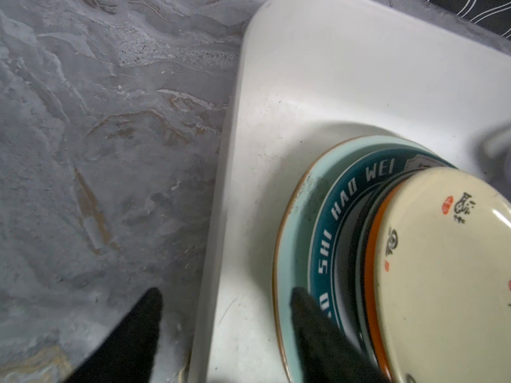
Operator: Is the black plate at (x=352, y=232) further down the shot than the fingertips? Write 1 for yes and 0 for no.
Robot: 0
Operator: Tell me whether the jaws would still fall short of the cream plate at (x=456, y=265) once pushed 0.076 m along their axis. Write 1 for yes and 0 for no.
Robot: 0
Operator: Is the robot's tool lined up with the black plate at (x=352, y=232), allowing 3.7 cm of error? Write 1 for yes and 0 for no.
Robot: 0
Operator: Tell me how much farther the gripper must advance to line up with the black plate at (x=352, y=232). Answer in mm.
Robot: approx. 48 mm
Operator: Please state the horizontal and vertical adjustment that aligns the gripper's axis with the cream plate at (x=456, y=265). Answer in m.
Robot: right by 0.165 m, down by 0.032 m
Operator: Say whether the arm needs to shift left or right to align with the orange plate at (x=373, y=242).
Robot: right
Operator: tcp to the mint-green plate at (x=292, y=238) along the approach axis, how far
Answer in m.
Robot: approx. 0.035 m
